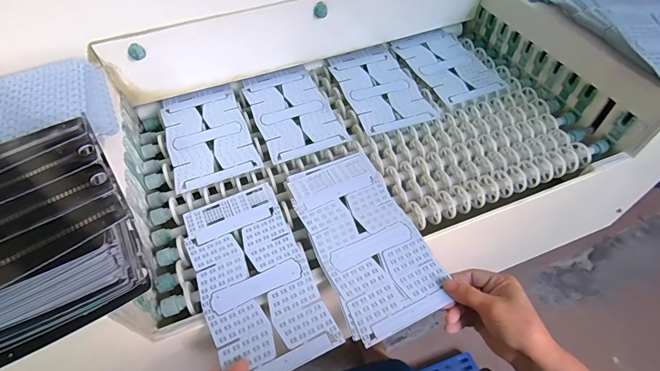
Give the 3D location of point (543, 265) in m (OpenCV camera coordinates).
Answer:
(0.835, 0.312, 1.409)

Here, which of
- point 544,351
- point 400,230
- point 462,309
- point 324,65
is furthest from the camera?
point 324,65

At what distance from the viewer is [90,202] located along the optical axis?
30.0 cm

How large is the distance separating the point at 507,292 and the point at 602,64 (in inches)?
16.06

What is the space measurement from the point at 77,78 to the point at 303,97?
0.335 m

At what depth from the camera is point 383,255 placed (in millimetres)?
447

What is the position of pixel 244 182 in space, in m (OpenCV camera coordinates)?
(-0.132, -0.004, 0.556)

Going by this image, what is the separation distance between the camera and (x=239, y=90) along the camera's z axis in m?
0.667

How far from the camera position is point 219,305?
41.6 centimetres

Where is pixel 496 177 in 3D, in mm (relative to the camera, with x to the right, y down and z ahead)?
(253, -12, 549)

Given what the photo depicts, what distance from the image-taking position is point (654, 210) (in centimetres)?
156.2

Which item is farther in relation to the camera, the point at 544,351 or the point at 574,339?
the point at 574,339

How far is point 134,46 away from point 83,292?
0.390 meters

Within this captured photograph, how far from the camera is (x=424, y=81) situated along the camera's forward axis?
2.210 feet

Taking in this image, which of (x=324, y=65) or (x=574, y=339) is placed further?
(x=574, y=339)

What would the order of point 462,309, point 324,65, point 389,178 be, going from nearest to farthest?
1. point 462,309
2. point 389,178
3. point 324,65

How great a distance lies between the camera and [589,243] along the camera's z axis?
1.469 meters

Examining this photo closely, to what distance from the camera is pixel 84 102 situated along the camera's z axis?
0.460m

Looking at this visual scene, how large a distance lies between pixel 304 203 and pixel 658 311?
61.01 inches

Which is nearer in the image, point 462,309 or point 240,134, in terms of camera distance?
point 462,309

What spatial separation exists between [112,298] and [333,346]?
22.1cm

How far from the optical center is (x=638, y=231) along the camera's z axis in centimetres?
150.5

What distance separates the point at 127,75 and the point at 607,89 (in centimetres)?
76.0
